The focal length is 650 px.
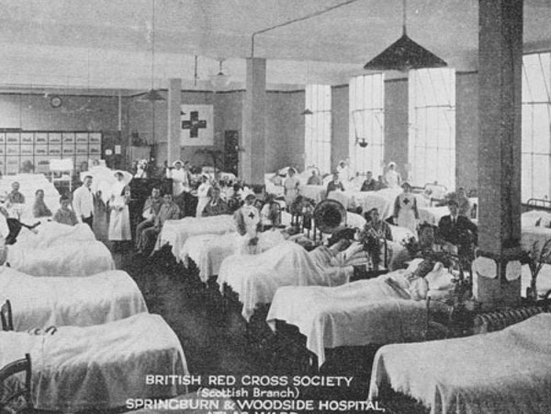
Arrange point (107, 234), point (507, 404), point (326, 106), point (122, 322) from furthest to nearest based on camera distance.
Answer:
point (326, 106), point (107, 234), point (122, 322), point (507, 404)

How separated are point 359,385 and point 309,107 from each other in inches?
640

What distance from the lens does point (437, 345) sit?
4571 mm

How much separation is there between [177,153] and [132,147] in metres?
6.19

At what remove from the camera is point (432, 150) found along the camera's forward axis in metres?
15.7

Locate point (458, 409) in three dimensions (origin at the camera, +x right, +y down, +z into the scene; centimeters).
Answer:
(109, 121, 395)

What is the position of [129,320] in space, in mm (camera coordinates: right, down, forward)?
(-1191, 928, 5309)

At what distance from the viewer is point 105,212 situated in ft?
56.3

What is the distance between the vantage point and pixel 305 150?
2157 cm

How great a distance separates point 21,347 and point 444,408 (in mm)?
2989

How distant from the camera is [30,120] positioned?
23.8 m

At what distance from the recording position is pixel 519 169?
5772 millimetres

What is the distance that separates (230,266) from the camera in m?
7.59

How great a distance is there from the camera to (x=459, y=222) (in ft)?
30.6

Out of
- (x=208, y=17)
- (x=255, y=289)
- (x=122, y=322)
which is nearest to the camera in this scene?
(x=122, y=322)

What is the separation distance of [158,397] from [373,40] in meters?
9.07

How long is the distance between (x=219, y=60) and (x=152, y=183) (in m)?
2.93

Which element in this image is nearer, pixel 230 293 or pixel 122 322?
pixel 122 322

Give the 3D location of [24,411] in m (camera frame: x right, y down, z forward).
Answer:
(-1.74, 1.42, 4.47)

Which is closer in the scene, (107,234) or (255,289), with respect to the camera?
(255,289)

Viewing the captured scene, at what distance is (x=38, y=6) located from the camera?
8870 mm

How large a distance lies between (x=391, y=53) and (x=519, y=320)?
2.42m

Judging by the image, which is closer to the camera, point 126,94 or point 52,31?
point 52,31
